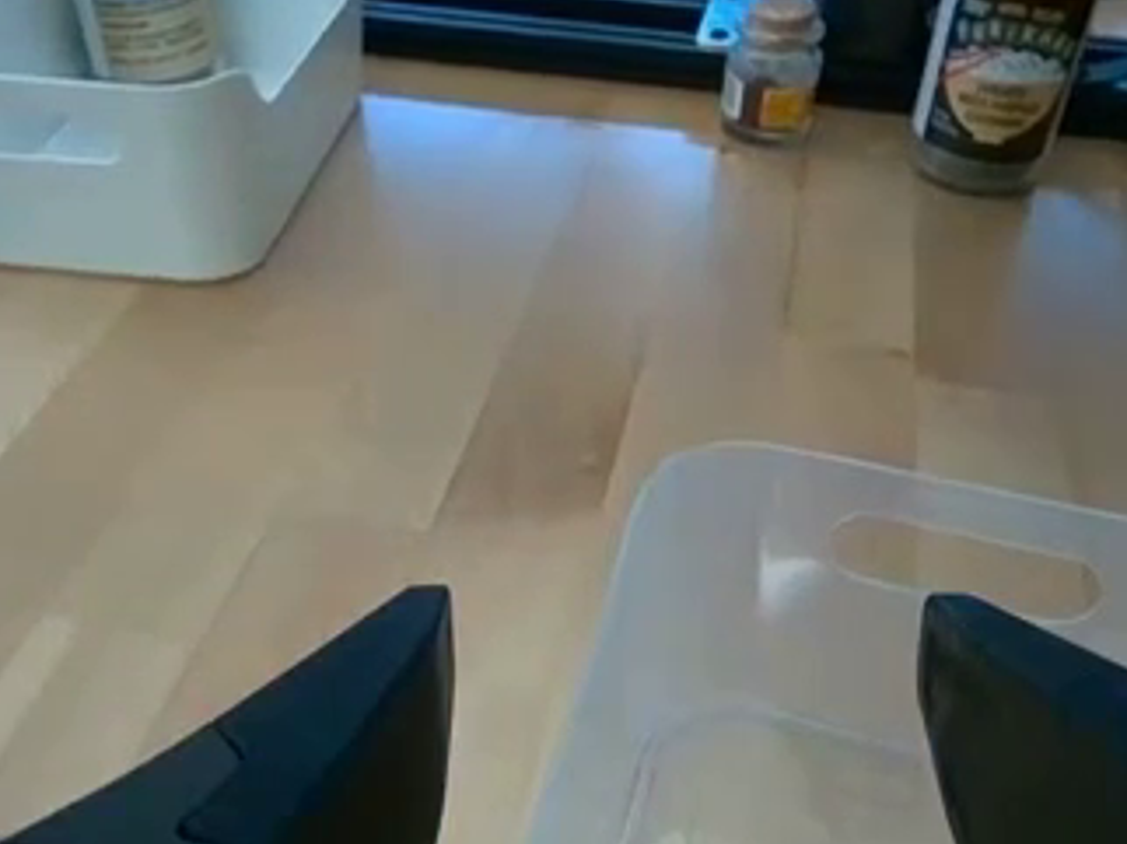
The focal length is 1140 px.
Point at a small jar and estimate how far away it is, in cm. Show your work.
Location: (775, 57)
Endpoints: (730, 59), (816, 74)
Span in pixels = √((816 − 730)² + (74 − 59)²) = 87 px
Real span ≈ 3.8 cm
Depth = focal length × real span / span in pixels = 1140 × 3.8 / 87 = 49.8 cm
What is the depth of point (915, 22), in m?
0.523
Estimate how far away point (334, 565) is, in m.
0.324
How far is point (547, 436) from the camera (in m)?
0.366
